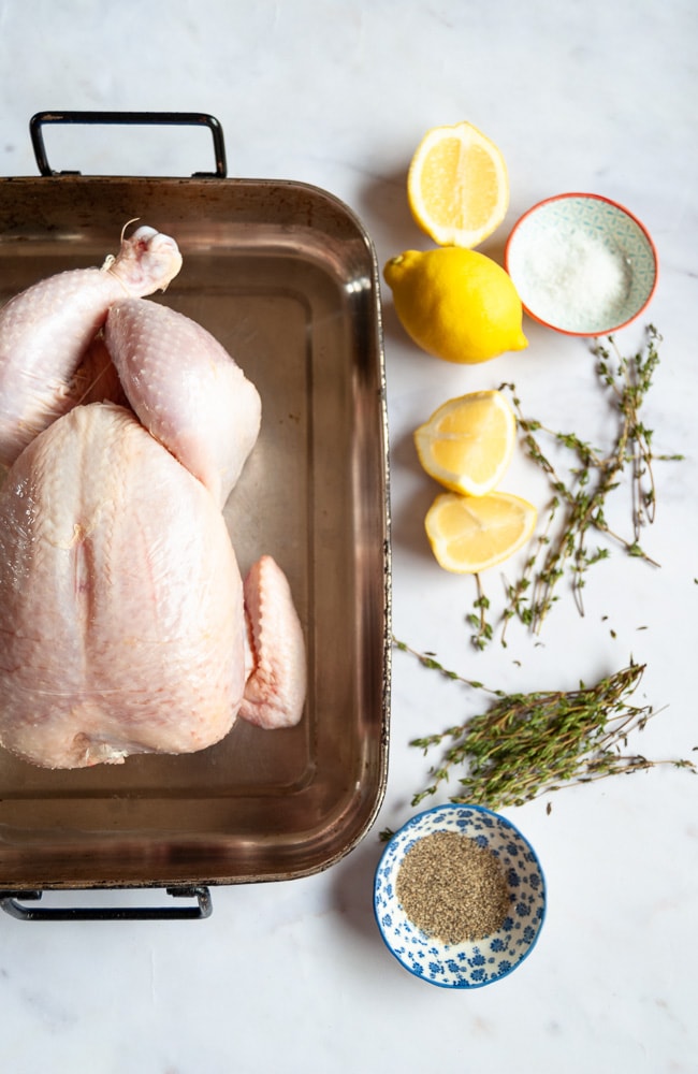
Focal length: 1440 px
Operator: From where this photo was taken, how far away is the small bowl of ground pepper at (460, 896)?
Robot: 75.8 cm
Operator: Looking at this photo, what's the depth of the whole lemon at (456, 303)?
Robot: 75.0 cm
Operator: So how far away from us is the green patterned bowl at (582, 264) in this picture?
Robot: 79.6 cm
